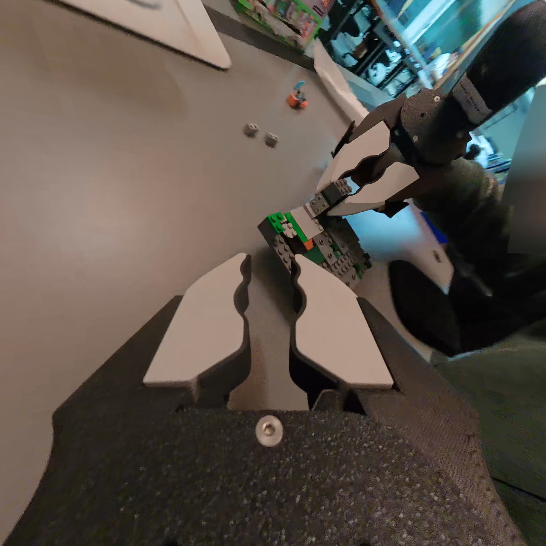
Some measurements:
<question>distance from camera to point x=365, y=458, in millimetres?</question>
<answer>I'd estimate 45mm.</answer>
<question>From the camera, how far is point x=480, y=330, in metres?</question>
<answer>It's roughly 0.539m from the lens.</answer>
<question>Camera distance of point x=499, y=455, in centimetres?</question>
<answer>Around 19.0cm.</answer>
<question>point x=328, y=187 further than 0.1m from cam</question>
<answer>yes</answer>
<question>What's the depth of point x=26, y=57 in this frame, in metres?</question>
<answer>Point x=26, y=57 sits about 0.157m away.</answer>
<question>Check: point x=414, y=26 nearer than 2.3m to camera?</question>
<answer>no</answer>
